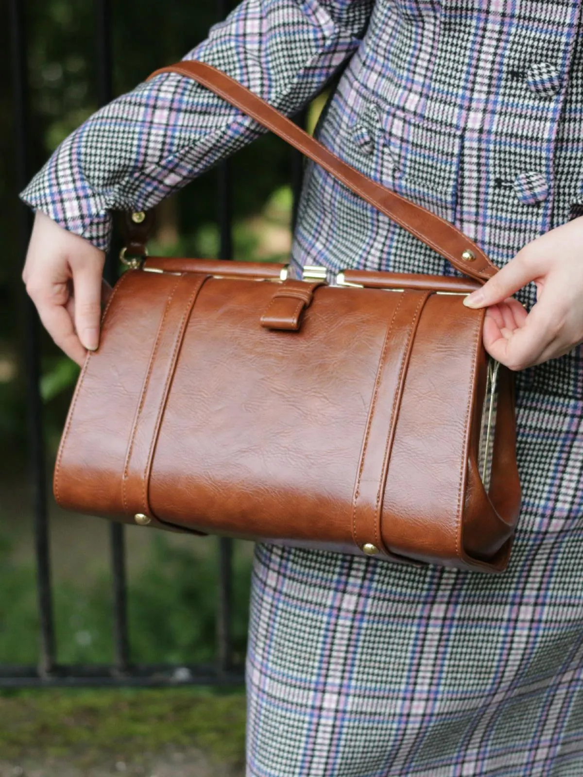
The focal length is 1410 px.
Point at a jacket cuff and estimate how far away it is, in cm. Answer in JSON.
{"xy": [70, 203], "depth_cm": 104.3}
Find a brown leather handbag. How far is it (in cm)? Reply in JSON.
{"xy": [302, 399], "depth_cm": 97.7}
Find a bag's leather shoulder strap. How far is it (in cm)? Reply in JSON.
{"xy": [345, 172], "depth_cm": 102.1}
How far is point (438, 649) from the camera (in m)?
1.065
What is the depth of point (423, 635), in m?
1.062
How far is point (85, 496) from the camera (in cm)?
103.5
